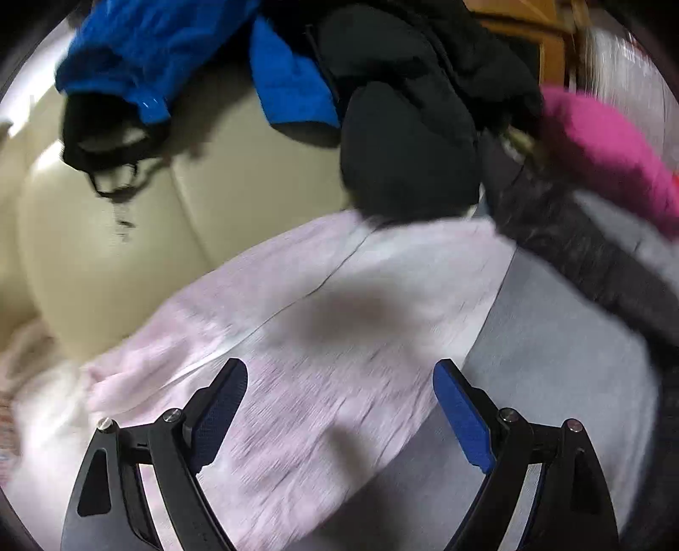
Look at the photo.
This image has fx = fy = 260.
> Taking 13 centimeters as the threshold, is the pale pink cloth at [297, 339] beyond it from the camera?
Yes
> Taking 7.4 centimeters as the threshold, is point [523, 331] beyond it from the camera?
Yes
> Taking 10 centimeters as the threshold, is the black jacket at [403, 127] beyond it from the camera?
Yes
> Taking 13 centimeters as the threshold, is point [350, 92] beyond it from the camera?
Yes
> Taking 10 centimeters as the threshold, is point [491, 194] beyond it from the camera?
Yes
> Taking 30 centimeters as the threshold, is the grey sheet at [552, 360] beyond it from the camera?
No
